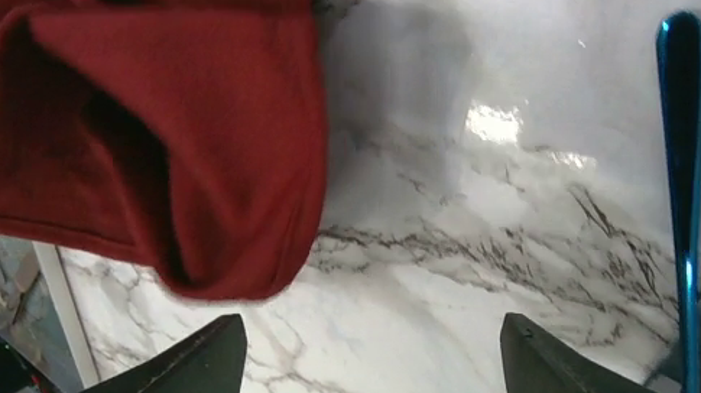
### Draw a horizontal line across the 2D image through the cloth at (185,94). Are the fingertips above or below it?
below

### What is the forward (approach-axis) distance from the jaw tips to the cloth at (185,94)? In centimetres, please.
6.8

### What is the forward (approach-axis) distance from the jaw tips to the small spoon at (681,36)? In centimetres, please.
4.8

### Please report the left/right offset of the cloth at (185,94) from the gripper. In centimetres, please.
left by 5.7

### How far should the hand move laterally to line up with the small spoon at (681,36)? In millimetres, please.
right by 77

